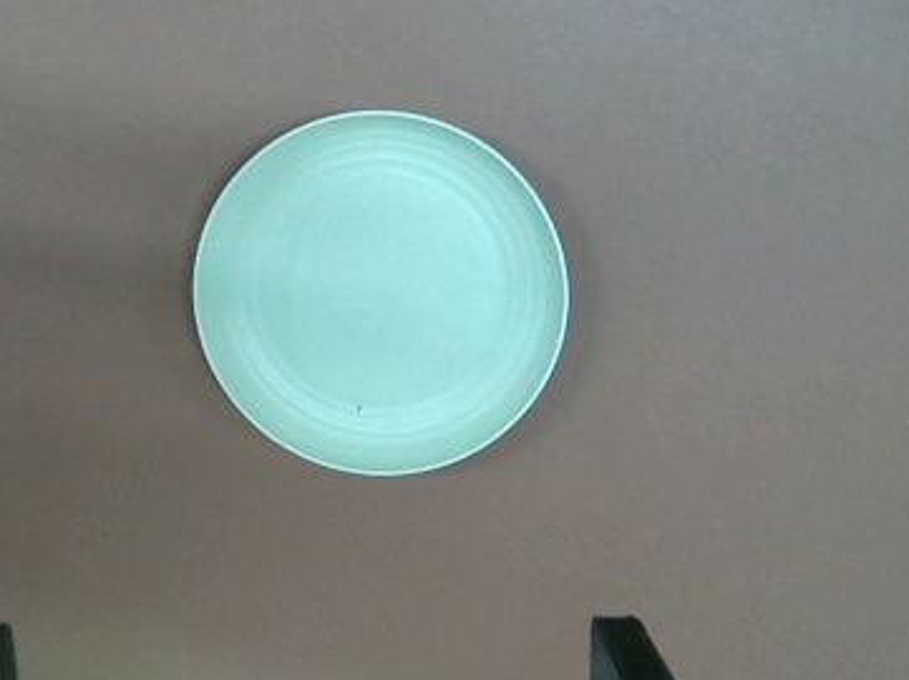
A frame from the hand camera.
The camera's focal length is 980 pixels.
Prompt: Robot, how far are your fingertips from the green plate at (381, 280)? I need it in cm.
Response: The green plate at (381, 280) lies roughly 44.2 centimeters from the fingertips.

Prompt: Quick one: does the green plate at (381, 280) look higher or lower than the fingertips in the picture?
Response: The green plate at (381, 280) is higher in the picture.

